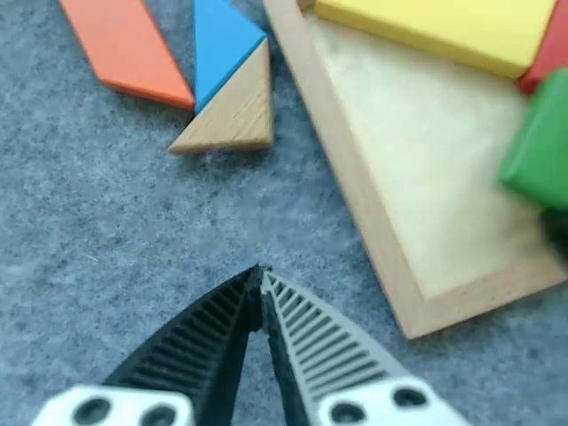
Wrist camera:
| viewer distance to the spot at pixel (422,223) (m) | 0.126 |
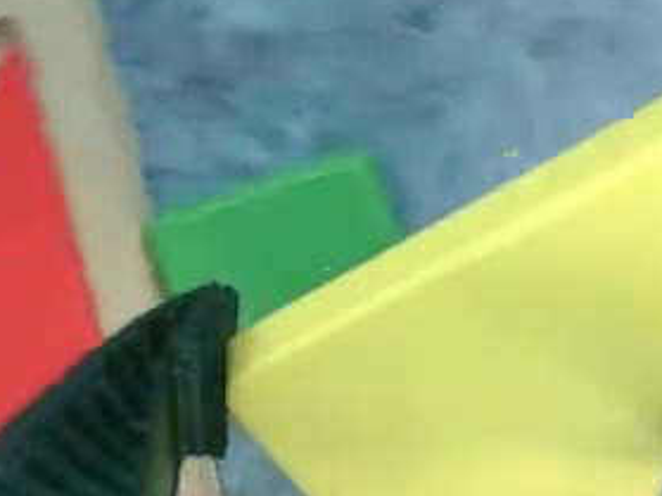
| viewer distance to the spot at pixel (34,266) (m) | 0.162 |
